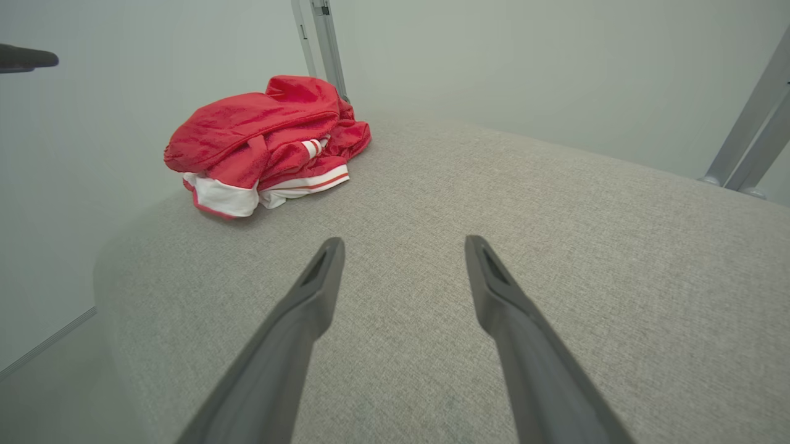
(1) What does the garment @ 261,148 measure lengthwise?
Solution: Around 225 millimeters.
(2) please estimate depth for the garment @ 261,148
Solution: Around 294 millimeters.
